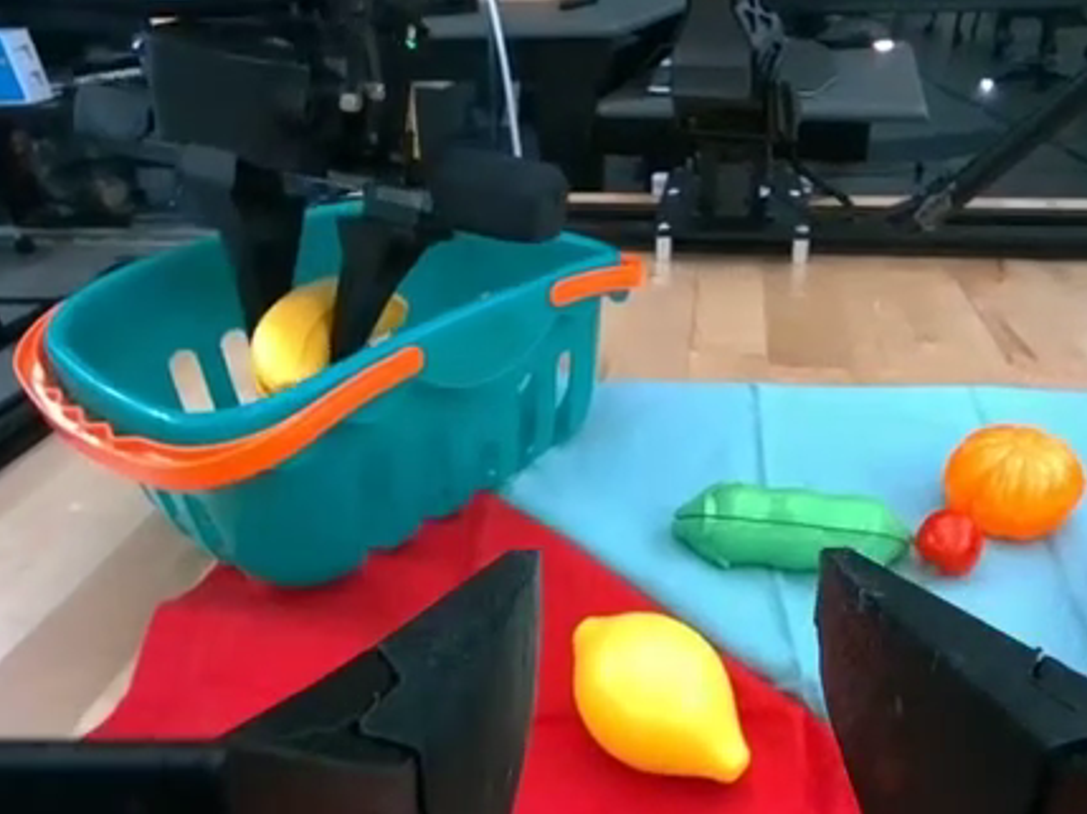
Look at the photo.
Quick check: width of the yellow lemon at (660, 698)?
~2 in
